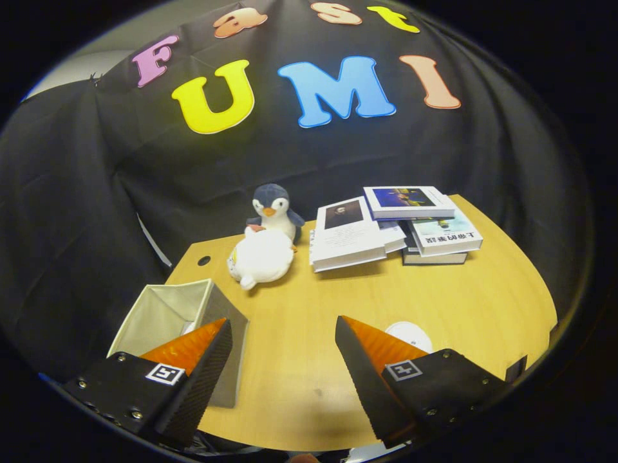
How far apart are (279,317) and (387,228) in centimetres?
35.9

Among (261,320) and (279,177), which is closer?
(261,320)

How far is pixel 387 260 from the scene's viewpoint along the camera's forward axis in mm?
500

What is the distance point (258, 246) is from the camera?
0.51 meters

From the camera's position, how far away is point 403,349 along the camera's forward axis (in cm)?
9.0

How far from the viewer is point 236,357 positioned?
1.062 feet

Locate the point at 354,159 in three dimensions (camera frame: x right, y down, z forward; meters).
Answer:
(0.169, -0.295, 0.712)

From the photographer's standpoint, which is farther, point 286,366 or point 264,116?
point 264,116

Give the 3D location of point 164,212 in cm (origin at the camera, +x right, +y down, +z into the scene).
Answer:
(-69.0, -11.4, 84.5)

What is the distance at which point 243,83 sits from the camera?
53.3 cm

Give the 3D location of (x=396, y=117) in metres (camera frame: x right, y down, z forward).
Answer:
(0.325, -0.461, 0.597)

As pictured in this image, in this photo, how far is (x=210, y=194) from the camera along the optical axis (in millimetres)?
802

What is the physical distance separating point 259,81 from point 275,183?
0.46 meters

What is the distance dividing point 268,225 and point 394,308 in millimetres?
414

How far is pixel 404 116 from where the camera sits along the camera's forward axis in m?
0.59

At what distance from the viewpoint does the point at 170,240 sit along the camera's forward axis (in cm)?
94.6

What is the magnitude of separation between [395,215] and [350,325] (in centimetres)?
42.8

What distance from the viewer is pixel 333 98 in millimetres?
576

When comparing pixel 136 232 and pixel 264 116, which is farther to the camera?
pixel 136 232

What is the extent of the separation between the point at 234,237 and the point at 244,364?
569mm

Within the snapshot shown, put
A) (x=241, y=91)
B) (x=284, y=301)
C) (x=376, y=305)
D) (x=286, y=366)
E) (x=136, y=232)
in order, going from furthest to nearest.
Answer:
(x=136, y=232) > (x=241, y=91) > (x=284, y=301) > (x=376, y=305) > (x=286, y=366)

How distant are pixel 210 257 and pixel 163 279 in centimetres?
54.6

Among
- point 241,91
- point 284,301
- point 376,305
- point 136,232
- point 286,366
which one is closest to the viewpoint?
point 286,366
